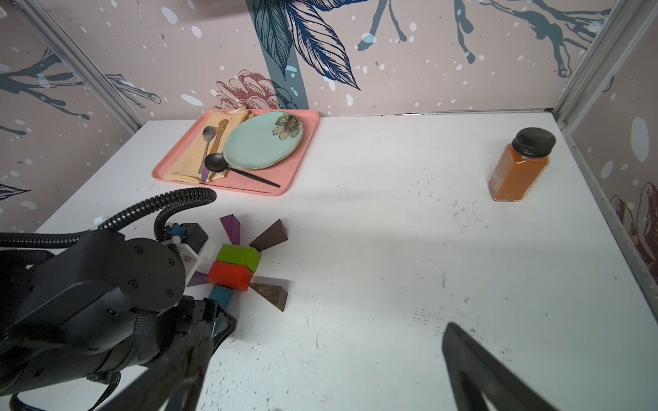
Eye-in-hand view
Say how far the tool tip is from the green brick at column 239, row 256. Use centimeters.
31.1 centimeters.

What's the spacing between the jaw tips and the red brick at column 228, row 276 in centimeters?
30.5 centimeters.

